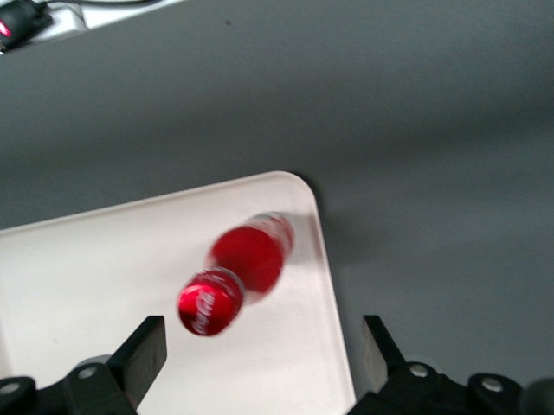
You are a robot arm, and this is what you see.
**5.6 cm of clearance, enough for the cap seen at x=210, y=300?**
yes

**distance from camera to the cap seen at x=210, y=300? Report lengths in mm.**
The distance between the lens and the cap seen at x=210, y=300 is 160 mm.

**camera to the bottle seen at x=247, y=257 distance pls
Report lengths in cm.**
The bottle seen at x=247, y=257 sits 20 cm from the camera.

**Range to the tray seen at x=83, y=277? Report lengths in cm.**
In camera coordinates, the tray seen at x=83, y=277 has a depth of 35 cm.

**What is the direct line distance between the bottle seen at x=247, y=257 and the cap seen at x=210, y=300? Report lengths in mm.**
The vector from the bottle seen at x=247, y=257 to the cap seen at x=210, y=300 has a length of 44 mm.

